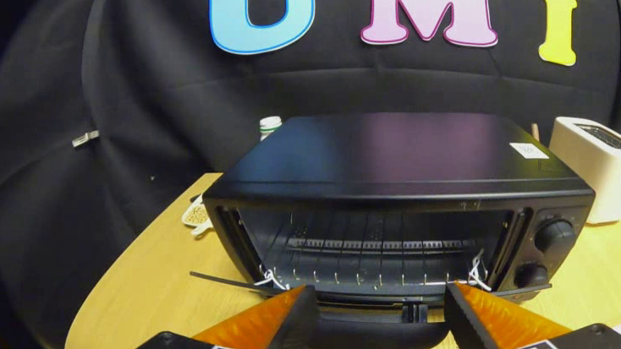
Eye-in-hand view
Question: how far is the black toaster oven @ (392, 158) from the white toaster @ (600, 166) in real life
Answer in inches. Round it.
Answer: 15 in

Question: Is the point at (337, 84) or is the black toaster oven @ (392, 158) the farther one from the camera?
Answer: The point at (337, 84).

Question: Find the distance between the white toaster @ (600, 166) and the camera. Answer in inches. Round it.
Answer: Looks like 10 in.

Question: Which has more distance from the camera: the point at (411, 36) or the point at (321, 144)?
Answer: The point at (411, 36) is further away.

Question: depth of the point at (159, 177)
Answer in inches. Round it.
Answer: It's 31 in away.

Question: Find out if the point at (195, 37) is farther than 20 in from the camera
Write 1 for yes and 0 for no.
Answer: 1

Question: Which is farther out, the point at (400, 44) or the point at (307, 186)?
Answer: The point at (400, 44) is further away.

